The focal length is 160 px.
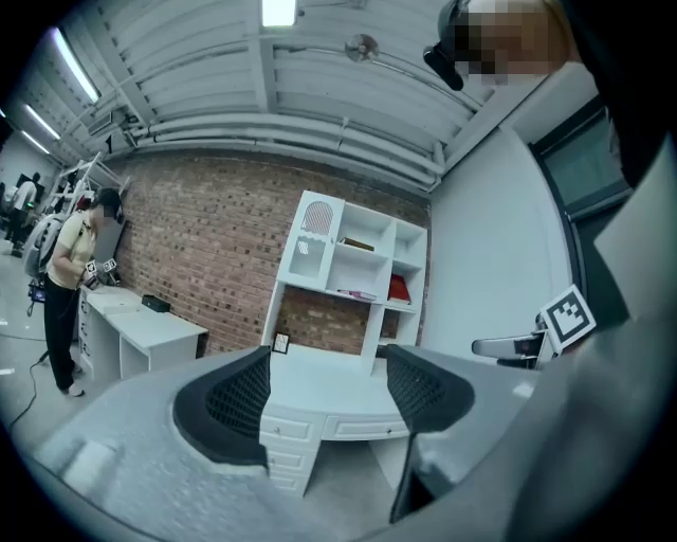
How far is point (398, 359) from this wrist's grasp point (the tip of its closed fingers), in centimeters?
4.1

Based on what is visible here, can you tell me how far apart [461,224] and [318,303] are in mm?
1401

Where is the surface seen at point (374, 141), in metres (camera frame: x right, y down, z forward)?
(0.335, -1.056, 1.106)

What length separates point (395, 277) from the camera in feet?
4.106

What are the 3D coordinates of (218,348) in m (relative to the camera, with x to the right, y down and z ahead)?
(-0.941, 0.653, 1.054)

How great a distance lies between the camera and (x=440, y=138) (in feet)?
3.858

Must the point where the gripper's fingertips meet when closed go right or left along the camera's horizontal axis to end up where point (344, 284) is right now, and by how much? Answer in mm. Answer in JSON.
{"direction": "right", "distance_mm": 68}

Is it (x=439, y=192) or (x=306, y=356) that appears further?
(x=439, y=192)

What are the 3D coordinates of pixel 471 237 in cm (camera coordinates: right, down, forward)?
(109.6, -24.8, 104.8)

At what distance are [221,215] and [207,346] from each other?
114.3 cm

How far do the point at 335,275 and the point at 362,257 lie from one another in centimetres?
24.8

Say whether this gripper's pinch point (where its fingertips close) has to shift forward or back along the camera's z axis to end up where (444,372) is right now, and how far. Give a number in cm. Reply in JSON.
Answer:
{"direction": "back", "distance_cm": 6.1}

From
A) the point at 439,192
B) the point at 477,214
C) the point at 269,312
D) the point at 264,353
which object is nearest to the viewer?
the point at 264,353

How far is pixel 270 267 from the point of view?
1.239m

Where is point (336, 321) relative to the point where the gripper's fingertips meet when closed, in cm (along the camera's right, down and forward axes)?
(1.0, 37.2, 114.4)

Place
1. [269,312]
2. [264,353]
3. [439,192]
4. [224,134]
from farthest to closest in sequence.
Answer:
[439,192] → [224,134] → [269,312] → [264,353]

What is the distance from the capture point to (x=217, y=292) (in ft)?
3.709

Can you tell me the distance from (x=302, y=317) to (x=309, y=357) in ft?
1.018

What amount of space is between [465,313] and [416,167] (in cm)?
151.4

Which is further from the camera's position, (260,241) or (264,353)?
(260,241)

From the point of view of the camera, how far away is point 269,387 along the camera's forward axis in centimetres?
8.1

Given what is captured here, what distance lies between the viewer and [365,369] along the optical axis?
100.3cm

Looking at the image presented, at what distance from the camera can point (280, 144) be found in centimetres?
129.2

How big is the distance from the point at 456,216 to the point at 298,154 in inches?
65.89

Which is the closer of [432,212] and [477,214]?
[477,214]

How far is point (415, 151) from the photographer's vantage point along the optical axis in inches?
56.55

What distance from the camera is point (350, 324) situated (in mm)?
1266
